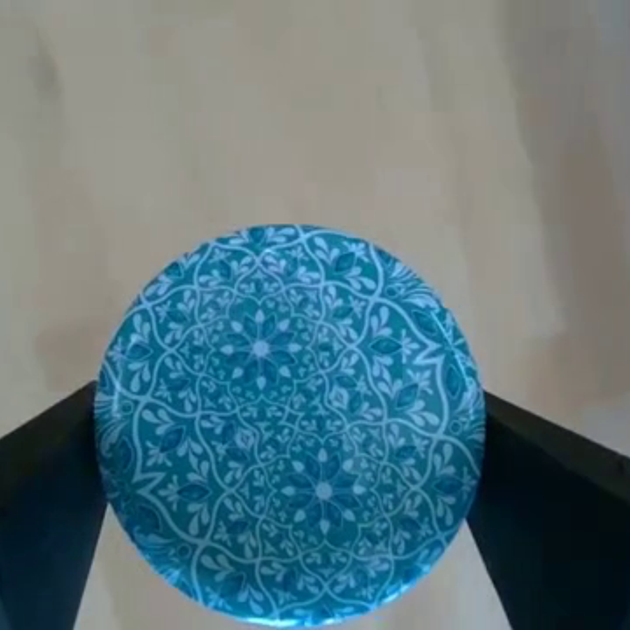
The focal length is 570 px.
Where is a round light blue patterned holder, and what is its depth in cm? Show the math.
Location: (291, 399)
Edges: (97, 426), (483, 426)
Size in the image = 483 - 97 = 386 px
Actual size: about 5.9 cm
Depth = focal length * actual size / size in the image = 570 * 5.9 / 386 = 8.7 cm
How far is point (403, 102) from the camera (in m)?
0.302
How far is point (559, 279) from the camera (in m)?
0.319
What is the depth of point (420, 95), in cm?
30.3
